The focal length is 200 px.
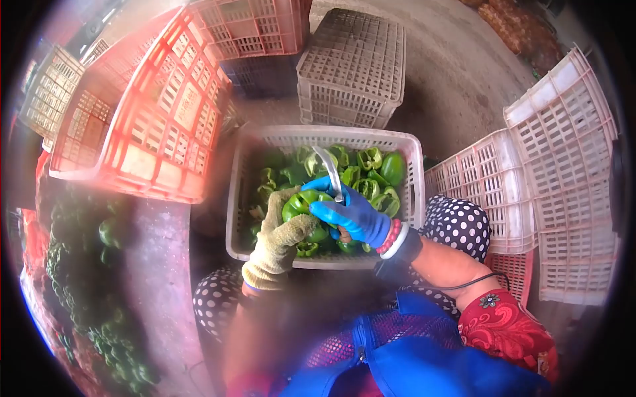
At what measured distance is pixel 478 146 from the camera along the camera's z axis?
393 mm

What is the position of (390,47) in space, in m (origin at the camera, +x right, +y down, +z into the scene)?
(0.272, -0.506, 0.583)

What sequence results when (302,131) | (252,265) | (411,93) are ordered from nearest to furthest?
(252,265) → (302,131) → (411,93)

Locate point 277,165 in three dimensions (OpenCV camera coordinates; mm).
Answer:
(-114, -60, 597)

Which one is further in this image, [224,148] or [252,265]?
[224,148]

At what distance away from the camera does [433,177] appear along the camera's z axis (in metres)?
0.648

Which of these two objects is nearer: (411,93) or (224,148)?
(224,148)

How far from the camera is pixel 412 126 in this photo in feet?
2.792

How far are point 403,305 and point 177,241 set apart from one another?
1.650ft

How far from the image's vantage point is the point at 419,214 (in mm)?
483

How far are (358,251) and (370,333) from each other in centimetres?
33.5

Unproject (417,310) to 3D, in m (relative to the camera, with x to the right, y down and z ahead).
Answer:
(0.162, 0.200, 0.251)

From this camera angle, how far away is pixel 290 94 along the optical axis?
846mm

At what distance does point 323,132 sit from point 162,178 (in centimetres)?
39.5

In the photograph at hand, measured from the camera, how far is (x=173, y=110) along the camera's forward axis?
263 millimetres

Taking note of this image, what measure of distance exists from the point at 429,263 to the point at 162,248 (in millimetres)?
586

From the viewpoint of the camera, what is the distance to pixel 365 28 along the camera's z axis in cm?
61.1

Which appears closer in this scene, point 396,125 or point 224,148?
point 224,148

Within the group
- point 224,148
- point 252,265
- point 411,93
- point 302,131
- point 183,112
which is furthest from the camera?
point 411,93

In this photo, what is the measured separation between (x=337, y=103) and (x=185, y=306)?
2.443 ft

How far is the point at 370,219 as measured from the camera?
0.292 m

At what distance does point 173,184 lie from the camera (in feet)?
1.005

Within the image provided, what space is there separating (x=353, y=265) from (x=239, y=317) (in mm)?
295
